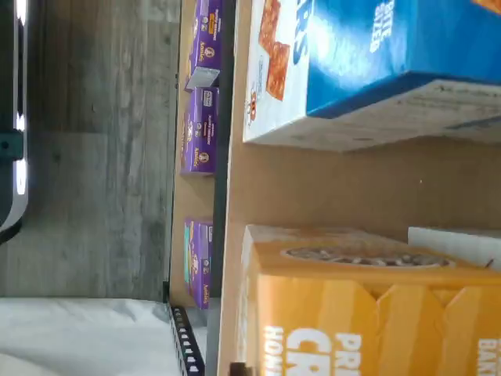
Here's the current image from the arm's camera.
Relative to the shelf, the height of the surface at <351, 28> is 17.2 cm.
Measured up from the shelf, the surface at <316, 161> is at 0.0 cm.
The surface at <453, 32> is 21.4 cm above the shelf.
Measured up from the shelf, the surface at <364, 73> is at 18.6 cm.
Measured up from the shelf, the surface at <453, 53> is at 21.3 cm.
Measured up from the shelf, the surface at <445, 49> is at 21.3 cm.
